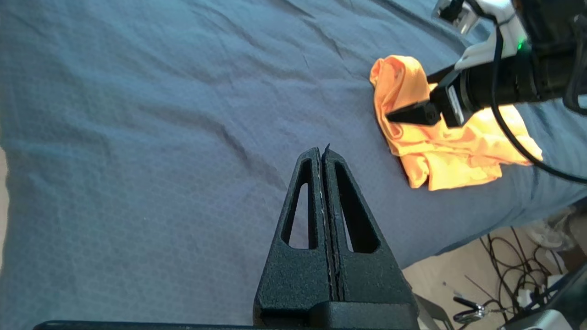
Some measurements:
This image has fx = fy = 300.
[request] Of the point at <564, 258> and the point at <477, 55>, which is a longer way from the camera? Answer in a sentence.
[reply] When the point at <564, 258> and the point at <477, 55> are compared by camera distance, the farther is the point at <564, 258>.
[request] how far away is the point at <582, 128> from the camera in this shot
(in centimeters) Answer in a sentence.
[reply] The distance between the lens and the point at <582, 128> is 62.9 centimeters.
[request] Next, the distance between the point at <52, 216> and the point at <564, 258>. (in centimeters) Answer in a sentence.
[reply] The straight-line distance between the point at <52, 216> and the point at <564, 258> is 182.0 centimeters.
[request] Check whether the point at <52, 216> lies at a greater depth than the point at <444, 296>. Yes or no?
[reply] No.
